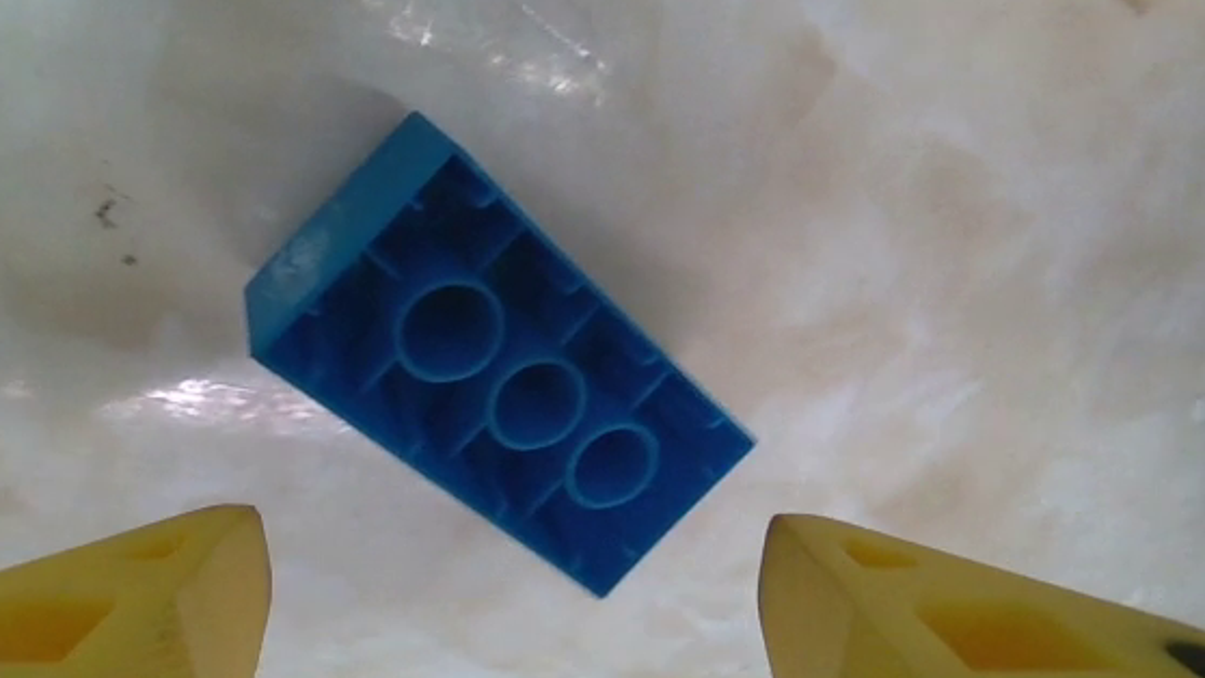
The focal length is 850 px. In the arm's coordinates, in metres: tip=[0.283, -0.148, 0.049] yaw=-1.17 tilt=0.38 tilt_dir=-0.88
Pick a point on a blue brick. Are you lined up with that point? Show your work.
Blue brick: at (420, 305)
Going straight down, the gripper lands at: (472, 476)
Gap right in the picture ≈ -0.005 m
Gap up in the picture ≈ 0.023 m
Picture right, in the arm's axes = (cos(yaw), sin(yaw)) = (cos(-1.17), sin(-1.17)) = (0.390, -0.921)
Picture up, in the arm's axes = (-sin(yaw), cos(yaw)) = (0.921, 0.390)
Move = gap right × picture right + gap up × picture up = -0.005 × (0.390, -0.921) + 0.023 × (0.921, 0.390) = (0.019, 0.014) m
New position = tip + move = (0.283, -0.148) + (0.019, 0.014) = (0.302, -0.134) m
Distance to move = √(0.019² + 0.014²) = 0.024 m
Lined up (within 0.02 m)? 0.024 ≥ 0.02, so no
